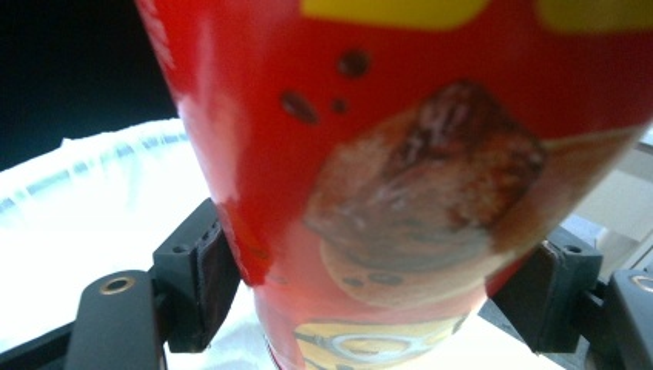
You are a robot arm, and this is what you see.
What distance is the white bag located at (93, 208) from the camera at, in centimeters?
It's about 26.0 centimeters away.

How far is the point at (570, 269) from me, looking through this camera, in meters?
Depth: 0.066 meters.

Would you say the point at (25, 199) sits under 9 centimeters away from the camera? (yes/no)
No

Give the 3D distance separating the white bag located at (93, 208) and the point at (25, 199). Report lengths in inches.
I'd say 2.0 inches.

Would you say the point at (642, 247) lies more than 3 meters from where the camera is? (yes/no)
No

